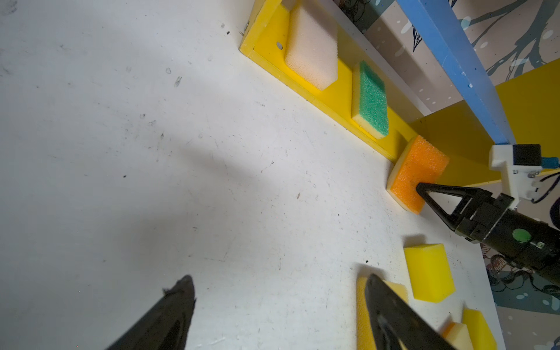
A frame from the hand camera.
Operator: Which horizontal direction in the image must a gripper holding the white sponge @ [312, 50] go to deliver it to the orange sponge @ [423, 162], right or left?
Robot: right
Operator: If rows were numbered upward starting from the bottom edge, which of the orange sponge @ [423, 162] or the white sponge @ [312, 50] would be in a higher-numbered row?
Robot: the white sponge
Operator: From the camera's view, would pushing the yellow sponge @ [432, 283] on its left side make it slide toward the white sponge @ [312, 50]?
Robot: no
